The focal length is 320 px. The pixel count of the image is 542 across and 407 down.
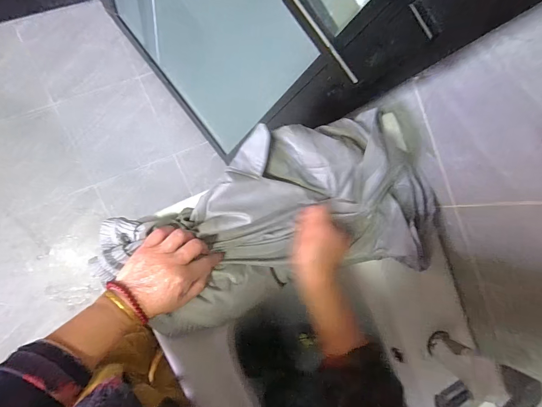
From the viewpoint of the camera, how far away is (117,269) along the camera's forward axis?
14.49 inches

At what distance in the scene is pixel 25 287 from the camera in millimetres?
1102

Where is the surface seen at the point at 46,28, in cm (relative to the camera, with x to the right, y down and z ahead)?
(-80.6, -62.0, 117.7)

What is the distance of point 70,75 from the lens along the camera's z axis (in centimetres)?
115.7

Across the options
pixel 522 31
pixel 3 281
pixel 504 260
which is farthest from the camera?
pixel 3 281

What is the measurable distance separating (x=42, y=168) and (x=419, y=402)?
4.184ft

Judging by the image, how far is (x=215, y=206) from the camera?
41.1 centimetres

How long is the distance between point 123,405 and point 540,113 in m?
0.626

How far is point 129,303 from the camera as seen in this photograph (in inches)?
13.68

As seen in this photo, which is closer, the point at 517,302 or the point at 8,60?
the point at 517,302

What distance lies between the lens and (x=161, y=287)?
354mm

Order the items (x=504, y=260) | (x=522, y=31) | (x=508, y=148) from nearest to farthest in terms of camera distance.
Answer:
(x=522, y=31), (x=508, y=148), (x=504, y=260)

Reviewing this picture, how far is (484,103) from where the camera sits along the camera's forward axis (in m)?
0.403

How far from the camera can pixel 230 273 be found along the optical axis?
42.2 cm

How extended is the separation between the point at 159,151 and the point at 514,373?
1147mm

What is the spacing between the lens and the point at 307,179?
437mm

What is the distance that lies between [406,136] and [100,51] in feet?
3.799

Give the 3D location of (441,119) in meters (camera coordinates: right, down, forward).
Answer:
(0.237, -0.114, 0.464)

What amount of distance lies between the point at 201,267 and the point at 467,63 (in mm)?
397

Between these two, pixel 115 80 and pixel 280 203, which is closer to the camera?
pixel 280 203

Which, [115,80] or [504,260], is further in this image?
[115,80]

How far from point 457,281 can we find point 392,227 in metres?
0.172

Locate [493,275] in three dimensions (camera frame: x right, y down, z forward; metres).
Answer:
(0.334, 0.110, 0.485)
